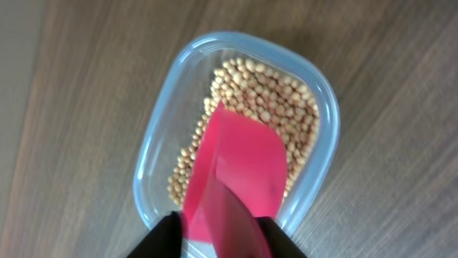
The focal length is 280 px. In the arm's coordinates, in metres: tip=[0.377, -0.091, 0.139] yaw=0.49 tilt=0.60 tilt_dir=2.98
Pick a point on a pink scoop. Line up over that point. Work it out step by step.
Pink scoop: pixel (241, 159)
Going straight down, the gripper lands at: (276, 182)
Error right in the picture ~ -0.013 m
Error up in the picture ~ 0.014 m
Picture right, in the arm's axes = (cos(yaw), sin(yaw)) = (cos(0.49), sin(0.49)) = (0.882, 0.471)
Picture up, in the arm's axes = (-sin(yaw), cos(yaw)) = (-0.471, 0.882)
Move = error right * picture right + error up * picture up = -0.013 * (0.882, 0.471) + 0.014 * (-0.471, 0.882) = (-0.018, 0.006) m
New position = tip + move = (0.377, -0.091) + (-0.018, 0.006) = (0.359, -0.085) m
Distance to move = sqrt((-0.018)**2 + 0.006**2) = 0.019 m
Lined up already (within 0.02 m)? 0.019 < 0.02, so yes
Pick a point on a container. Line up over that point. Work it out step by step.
Container: pixel (218, 46)
Going straight down, the gripper lands at: (276, 182)
Error right in the picture ~ -0.047 m
Error up in the picture ~ 0.078 m
Picture right, in the arm's axes = (cos(yaw), sin(yaw)) = (cos(0.49), sin(0.49)) = (0.882, 0.471)
Picture up, in the arm's axes = (-sin(yaw), cos(yaw)) = (-0.471, 0.882)
Move = error right * picture right + error up * picture up = -0.047 * (0.882, 0.471) + 0.078 * (-0.471, 0.882) = (-0.078, 0.047) m
New position = tip + move = (0.377, -0.091) + (-0.078, 0.047) = (0.299, -0.044) m
Distance to move = sqrt((-0.078)**2 + 0.047**2) = 0.091 m
Lined up already (within 0.02 m)? 0.091 >= 0.02, so no
